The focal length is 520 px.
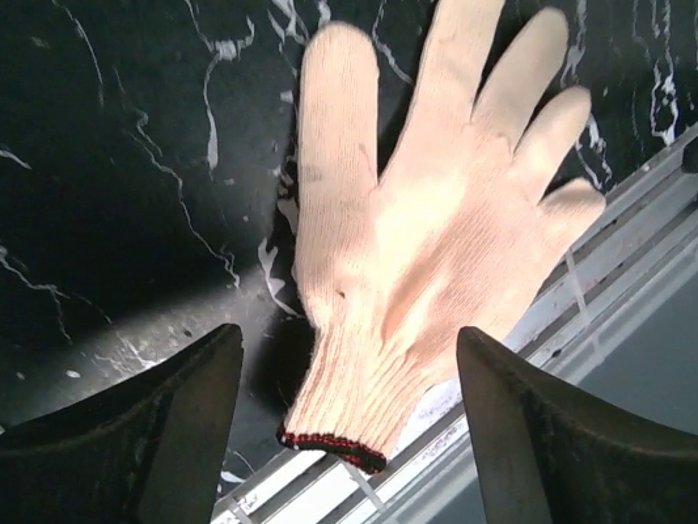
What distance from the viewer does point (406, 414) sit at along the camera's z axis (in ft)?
0.742

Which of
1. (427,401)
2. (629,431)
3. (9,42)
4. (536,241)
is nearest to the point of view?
(629,431)

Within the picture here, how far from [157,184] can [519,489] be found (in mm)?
141

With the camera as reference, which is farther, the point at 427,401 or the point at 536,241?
the point at 427,401

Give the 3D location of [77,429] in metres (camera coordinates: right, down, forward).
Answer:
(-0.039, 0.024, 0.073)

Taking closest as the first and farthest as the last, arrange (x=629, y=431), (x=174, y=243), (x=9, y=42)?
(x=629, y=431)
(x=9, y=42)
(x=174, y=243)

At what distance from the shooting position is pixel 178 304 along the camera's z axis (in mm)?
184

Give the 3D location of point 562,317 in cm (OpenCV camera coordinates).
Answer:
(12.0, 3.1, 28.8)

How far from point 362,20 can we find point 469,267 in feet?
0.351

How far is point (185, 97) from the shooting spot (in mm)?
169

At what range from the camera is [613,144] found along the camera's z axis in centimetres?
27.5

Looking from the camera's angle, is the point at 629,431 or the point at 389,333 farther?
the point at 389,333

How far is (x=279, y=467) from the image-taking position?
0.220 metres

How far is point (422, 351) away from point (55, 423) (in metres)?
0.161

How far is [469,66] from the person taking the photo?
20.8 centimetres

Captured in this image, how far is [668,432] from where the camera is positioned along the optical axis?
0.073 metres

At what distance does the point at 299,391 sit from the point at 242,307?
38 mm

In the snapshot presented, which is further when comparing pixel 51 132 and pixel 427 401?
pixel 427 401

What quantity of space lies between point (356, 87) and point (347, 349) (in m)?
0.097

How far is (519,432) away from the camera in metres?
0.093

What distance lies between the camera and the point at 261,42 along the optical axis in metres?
0.177

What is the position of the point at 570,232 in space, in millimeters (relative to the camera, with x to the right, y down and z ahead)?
(104, -14, 241)

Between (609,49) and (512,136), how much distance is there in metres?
0.087
